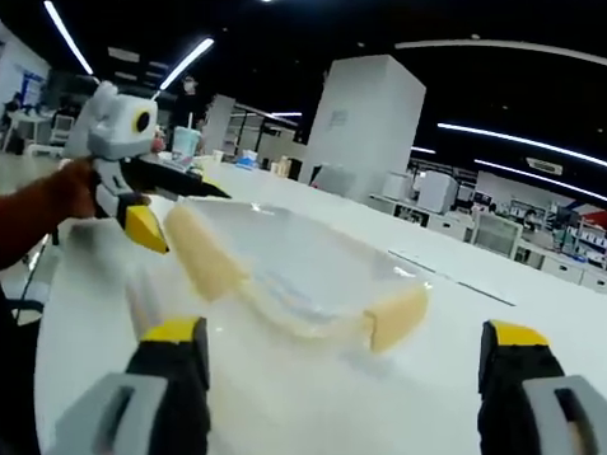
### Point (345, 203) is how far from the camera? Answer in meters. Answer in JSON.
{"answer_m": 1.228}

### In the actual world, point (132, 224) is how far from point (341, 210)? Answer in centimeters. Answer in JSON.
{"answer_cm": 84.6}

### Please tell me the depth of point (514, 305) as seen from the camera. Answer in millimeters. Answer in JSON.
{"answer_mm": 344}

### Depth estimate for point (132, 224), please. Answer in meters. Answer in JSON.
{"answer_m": 0.188}

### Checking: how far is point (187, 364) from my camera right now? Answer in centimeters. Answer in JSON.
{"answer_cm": 7.2}

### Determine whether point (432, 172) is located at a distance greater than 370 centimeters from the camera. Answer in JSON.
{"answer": false}

